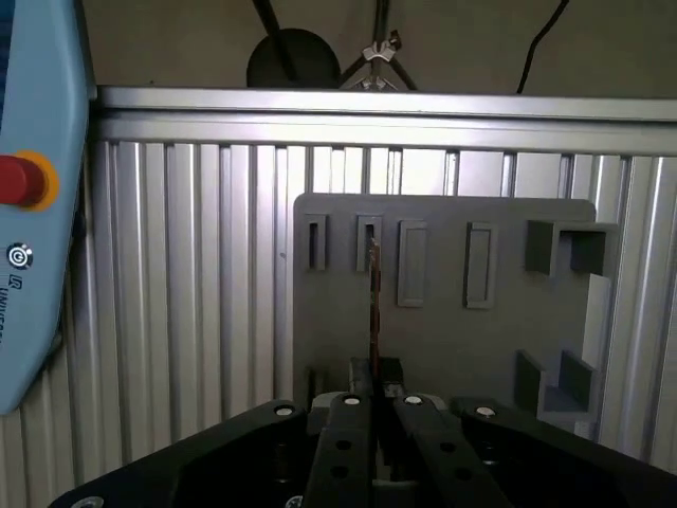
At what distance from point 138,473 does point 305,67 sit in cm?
107.3

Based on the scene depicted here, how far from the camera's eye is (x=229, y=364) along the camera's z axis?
0.312 m

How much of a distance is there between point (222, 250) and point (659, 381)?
0.332m

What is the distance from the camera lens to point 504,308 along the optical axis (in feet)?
0.957

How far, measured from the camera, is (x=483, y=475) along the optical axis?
0.080 m

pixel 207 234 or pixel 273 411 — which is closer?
pixel 273 411

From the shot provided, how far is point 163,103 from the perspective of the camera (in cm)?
28.8

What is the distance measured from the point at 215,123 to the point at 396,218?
0.464 ft

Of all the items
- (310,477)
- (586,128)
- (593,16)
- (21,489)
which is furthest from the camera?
(593,16)

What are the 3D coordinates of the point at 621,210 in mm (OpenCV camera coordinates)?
(197, -34, 289)

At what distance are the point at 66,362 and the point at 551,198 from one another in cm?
37.4

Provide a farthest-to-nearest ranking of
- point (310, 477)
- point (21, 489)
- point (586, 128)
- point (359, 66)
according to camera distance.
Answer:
point (359, 66) > point (21, 489) > point (586, 128) > point (310, 477)

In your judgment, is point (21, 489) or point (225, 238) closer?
point (225, 238)

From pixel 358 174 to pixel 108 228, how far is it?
184 millimetres

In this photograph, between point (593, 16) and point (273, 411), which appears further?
point (593, 16)

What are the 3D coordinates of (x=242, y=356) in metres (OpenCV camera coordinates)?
(-0.071, 0.072, 0.310)

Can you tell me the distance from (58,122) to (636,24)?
1.345m

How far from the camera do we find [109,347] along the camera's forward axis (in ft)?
1.024

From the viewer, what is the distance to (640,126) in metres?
0.281

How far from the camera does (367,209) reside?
284 millimetres

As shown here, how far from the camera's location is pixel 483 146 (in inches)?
11.22

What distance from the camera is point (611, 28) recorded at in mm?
1071

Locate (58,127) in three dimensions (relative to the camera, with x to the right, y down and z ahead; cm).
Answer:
(-17.0, -7.9, 25.0)
